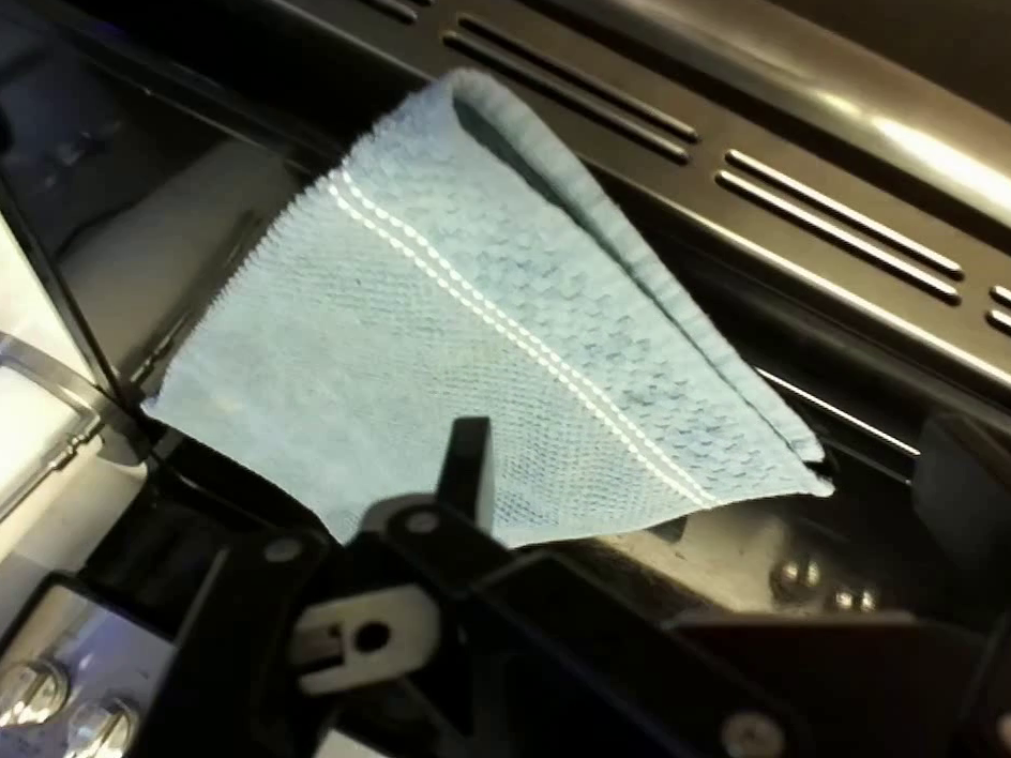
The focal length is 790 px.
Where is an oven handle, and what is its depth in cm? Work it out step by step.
Location: (945, 149)
Edges: (888, 162), (929, 81)
Apparent span = sqrt((929 - 888)^2 + (162 - 81)^2) = 91 px
Real span ≈ 2.8 cm
Depth = focal length * real span / apparent span = 790 * 2.8 / 91 = 24.3 cm
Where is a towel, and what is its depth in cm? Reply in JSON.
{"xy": [472, 339], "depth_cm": 30.7}
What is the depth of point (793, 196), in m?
0.318
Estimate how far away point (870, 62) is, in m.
0.259
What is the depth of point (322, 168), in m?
0.280
